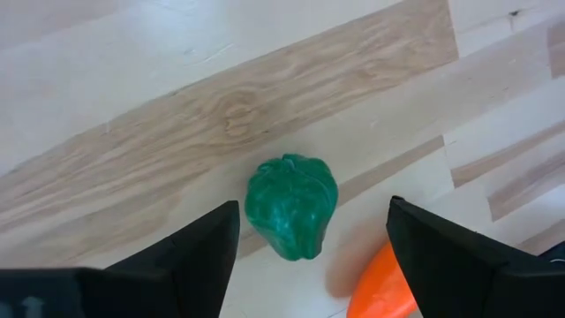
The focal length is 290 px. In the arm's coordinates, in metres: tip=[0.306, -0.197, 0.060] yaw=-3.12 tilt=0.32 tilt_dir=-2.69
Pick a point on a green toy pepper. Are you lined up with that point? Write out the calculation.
Green toy pepper: pixel (291, 200)
Where the gripper would land: (289, 190)
Gap right in the picture ≈ 0.000 m
Gap up in the picture ≈ -0.004 m
Picture right, in the arm's axes = (cos(yaw), sin(yaw)) = (cos(-3.12), sin(-3.12)) = (-1.000, -0.022)
Picture up, in the arm's axes = (-sin(yaw), cos(yaw)) = (0.022, -1.000)
Move = gap right × picture right + gap up × picture up = 0.000 × (-1.000, -0.022) + (-0.004) × (0.022, -1.000) = (0.000, 0.004) m
New position = tip + move = (0.306, -0.197) + (0.000, 0.004) = (0.306, -0.193) m
Length of the move = √(0.000² + 0.004²) = 0.004 m
Lined up (within 0.02 m)? 0.004 < 0.02, so yes
